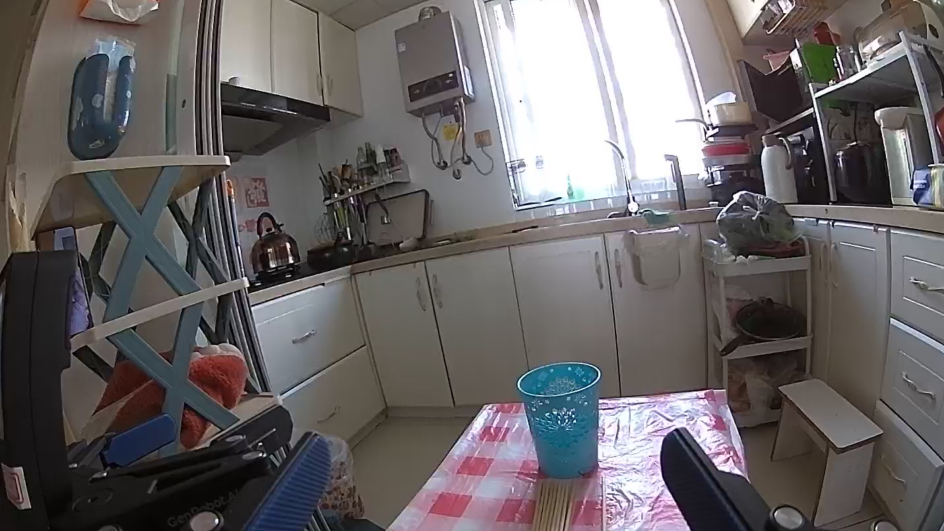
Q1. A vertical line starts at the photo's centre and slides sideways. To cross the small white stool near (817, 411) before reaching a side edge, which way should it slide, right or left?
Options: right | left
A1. right

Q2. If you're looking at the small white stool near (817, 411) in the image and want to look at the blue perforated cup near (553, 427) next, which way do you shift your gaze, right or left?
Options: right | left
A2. left

